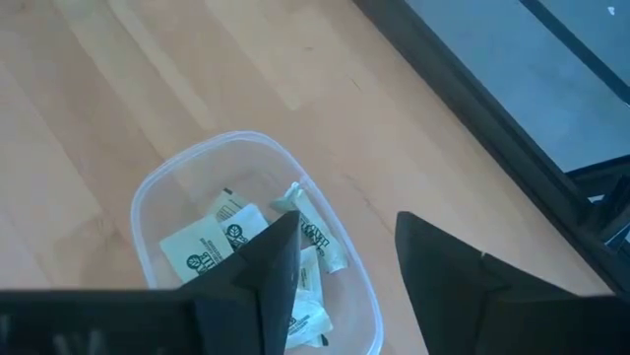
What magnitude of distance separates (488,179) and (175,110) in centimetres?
23.4

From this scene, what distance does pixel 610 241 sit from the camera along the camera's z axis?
0.701 ft

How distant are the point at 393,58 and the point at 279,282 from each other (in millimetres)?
223

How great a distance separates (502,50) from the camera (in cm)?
26.0

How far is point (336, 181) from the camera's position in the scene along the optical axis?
0.226 meters

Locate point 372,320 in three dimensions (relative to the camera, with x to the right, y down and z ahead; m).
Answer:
(0.038, 0.092, 0.205)

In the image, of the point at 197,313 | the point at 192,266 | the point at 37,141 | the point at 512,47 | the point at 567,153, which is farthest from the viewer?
the point at 512,47

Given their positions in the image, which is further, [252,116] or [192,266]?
[252,116]

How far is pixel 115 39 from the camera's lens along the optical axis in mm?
236

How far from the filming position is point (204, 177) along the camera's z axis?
0.217m

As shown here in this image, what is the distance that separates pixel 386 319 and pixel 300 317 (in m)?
0.060

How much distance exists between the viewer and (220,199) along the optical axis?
0.678ft

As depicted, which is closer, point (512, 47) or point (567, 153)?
point (567, 153)

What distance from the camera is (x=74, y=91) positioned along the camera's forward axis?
0.223 meters

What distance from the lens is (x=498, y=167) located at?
240mm

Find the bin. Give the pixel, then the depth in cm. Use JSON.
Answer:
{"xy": [167, 187], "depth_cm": 21.3}

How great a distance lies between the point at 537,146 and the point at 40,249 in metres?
0.339

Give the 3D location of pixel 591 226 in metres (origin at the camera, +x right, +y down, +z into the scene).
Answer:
(0.190, 0.034, 0.217)
